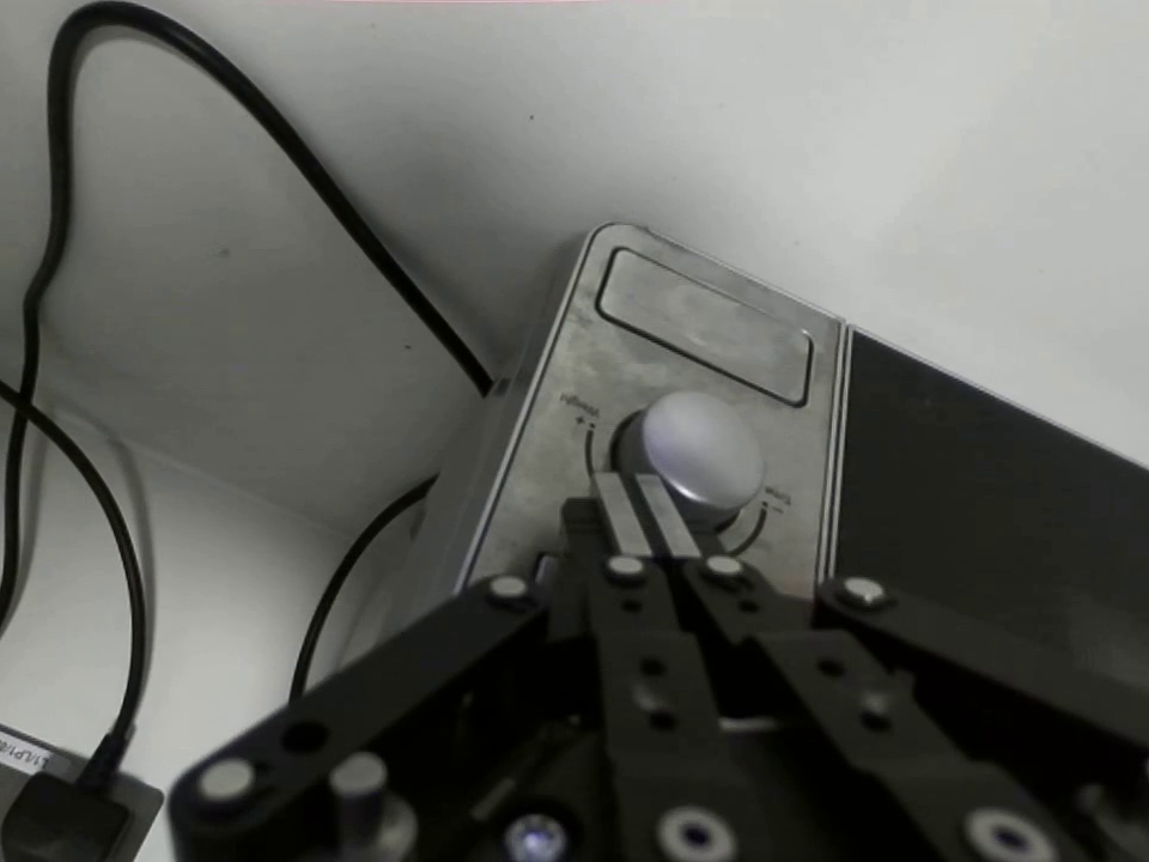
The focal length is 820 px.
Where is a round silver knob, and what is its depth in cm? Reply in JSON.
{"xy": [699, 449], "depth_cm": 18.0}
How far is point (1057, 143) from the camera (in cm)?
19.3
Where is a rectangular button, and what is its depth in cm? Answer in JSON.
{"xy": [704, 323], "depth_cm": 21.6}
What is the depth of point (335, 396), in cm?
37.5
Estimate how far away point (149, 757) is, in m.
0.410
